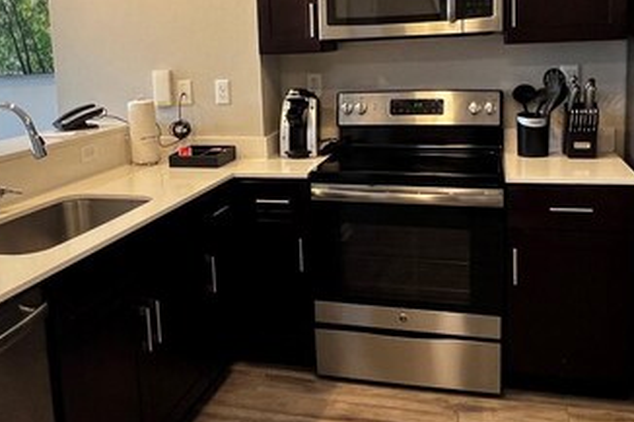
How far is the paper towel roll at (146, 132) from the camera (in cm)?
300.4
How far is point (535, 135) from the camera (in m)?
2.773
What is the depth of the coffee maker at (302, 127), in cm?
299.2
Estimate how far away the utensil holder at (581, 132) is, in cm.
273.0
